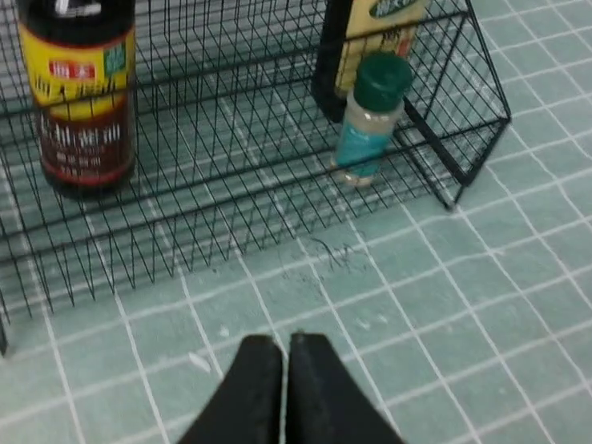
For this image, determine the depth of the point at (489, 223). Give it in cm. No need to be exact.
61 centimeters or so.
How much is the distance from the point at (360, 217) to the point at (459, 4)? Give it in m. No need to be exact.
Estimated: 0.31 meters.
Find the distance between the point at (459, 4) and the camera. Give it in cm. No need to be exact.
The point at (459, 4) sits about 77 centimeters away.
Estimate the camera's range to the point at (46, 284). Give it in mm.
Depth: 503 millimeters.
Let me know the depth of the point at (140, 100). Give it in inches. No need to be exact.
Around 24 inches.
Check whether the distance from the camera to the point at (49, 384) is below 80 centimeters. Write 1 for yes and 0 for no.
1
